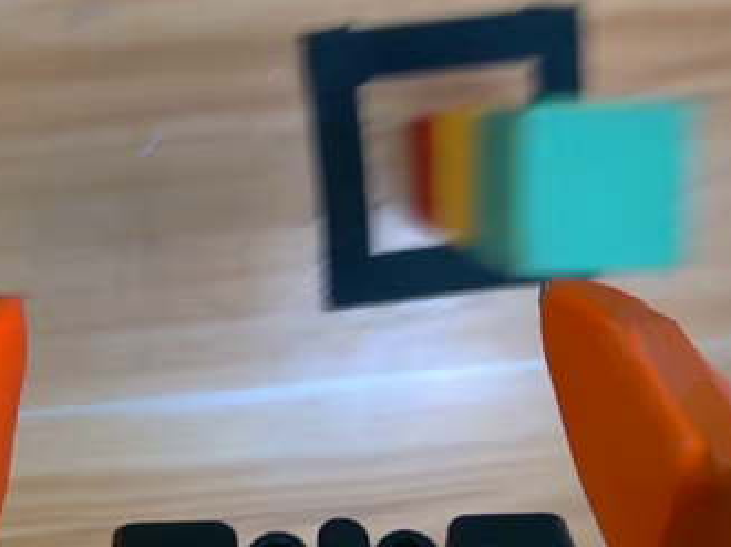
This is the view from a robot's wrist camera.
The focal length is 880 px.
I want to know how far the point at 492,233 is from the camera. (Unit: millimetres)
~257 mm

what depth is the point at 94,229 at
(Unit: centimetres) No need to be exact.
~32 cm

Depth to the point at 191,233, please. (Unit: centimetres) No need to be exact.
~32 cm

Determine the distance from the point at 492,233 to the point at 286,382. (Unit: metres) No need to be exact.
~0.12 m

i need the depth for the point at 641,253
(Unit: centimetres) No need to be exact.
~24 cm

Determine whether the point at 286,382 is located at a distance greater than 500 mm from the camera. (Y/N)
N

